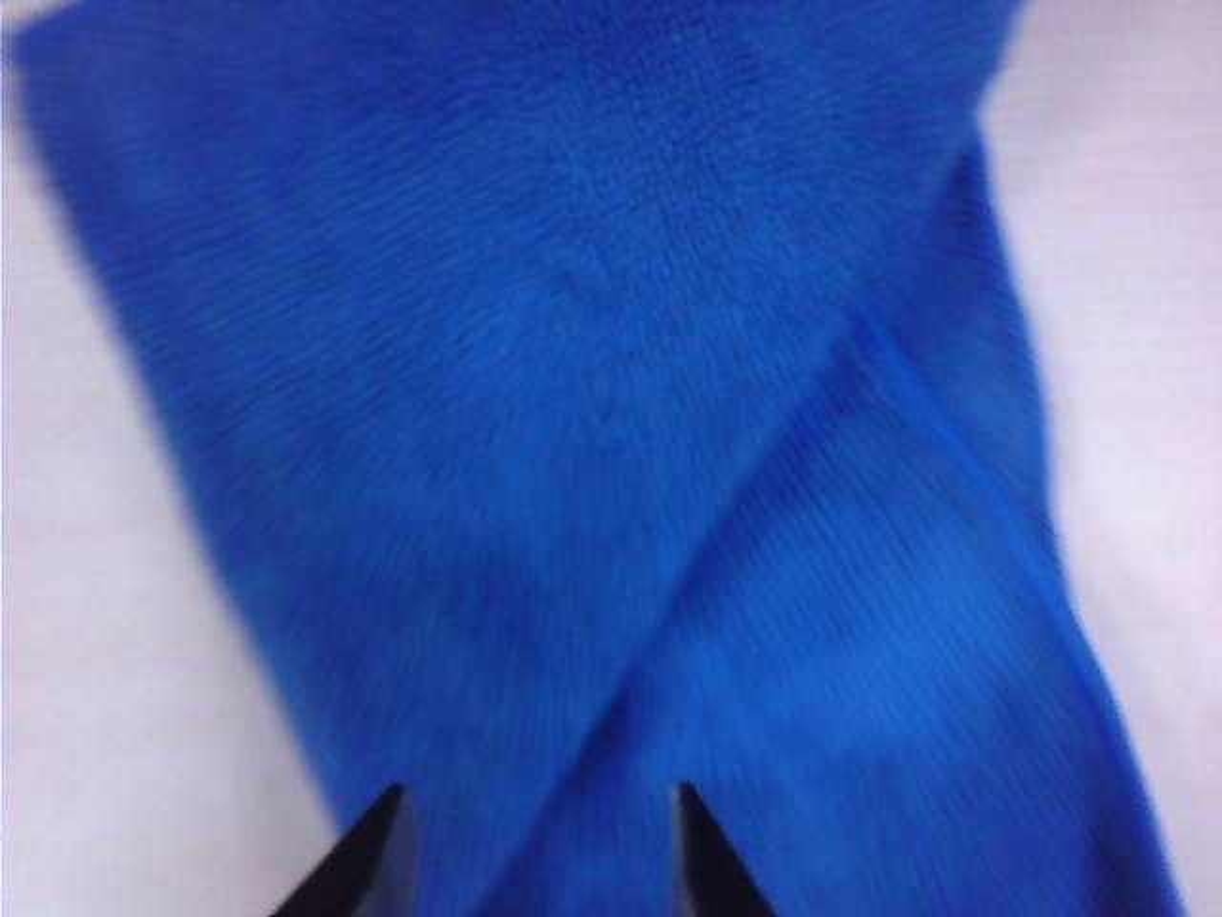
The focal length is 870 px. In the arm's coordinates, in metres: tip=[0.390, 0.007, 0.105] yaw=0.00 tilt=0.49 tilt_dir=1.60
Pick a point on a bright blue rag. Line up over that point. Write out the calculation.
Bright blue rag: at (579, 344)
Where the gripper would land: (579, 656)
Gap right in the picture ≈ -0.001 m
Gap up in the picture ≈ 0.053 m
Picture right, in the arm's axes = (cos(yaw), sin(yaw)) = (cos(0.00), sin(0.00)) = (1.000, 0.000)
Picture up, in the arm's axes = (-sin(yaw), cos(yaw)) = (0.000, 1.000)
Move = gap right * picture right + gap up * picture up = -0.001 * (1.000, 0.000) + 0.053 * (0.000, 1.000) = (-0.001, 0.053) m
New position = tip + move = (0.390, 0.007) + (-0.001, 0.053) = (0.389, 0.060) m
Distance to move = sqrt((-0.001)^2 + 0.053^2) = 0.053 m
Already lined up (within 0.02 m)? 0.053 >= 0.02, so no
